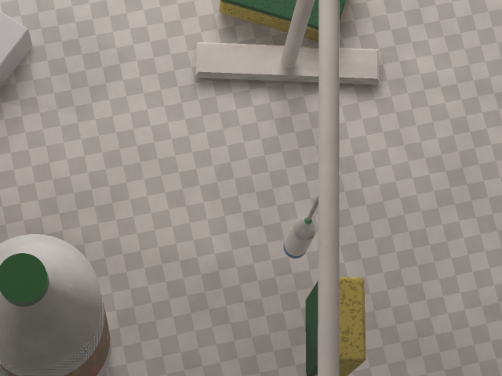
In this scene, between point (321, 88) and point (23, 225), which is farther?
point (23, 225)

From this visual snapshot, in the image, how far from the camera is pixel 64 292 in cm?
83.8

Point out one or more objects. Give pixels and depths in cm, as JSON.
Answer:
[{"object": "bottle", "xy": [50, 310], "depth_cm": 83.0}]

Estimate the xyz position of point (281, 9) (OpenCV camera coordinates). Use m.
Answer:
(0.027, -0.154, 1.151)

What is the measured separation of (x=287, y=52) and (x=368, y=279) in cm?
20.4

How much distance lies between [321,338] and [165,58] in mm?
423

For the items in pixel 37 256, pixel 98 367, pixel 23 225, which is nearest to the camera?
pixel 37 256

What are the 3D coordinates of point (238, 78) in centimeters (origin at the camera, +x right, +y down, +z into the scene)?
(-1.1, -9.5, 116.5)

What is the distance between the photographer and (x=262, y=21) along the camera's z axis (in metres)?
1.172

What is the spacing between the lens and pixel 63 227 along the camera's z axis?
1124 mm

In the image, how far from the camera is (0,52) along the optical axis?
111.6 cm

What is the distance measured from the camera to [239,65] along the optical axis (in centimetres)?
115.9

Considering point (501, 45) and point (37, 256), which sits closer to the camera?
point (37, 256)

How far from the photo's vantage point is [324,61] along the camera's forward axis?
2.825ft

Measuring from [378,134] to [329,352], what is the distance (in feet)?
1.269

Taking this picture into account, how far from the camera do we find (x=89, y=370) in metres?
0.992

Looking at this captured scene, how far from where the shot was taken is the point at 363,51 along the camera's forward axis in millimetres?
1170
